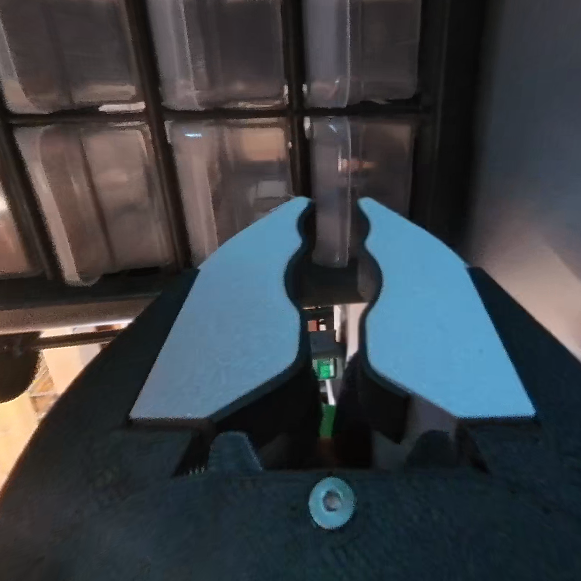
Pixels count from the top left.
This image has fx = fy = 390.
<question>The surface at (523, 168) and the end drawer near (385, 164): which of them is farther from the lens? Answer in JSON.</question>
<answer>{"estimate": "end drawer near (385, 164)"}</answer>
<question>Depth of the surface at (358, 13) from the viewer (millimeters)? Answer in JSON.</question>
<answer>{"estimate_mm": 110}</answer>
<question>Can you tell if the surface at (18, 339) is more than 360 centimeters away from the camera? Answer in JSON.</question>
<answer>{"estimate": false}</answer>
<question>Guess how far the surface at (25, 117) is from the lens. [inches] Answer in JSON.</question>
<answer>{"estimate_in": 5}</answer>
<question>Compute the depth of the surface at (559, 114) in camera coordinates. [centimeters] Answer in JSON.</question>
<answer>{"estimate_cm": 8}</answer>
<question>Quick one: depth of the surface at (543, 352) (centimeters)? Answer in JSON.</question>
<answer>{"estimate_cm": 7}</answer>
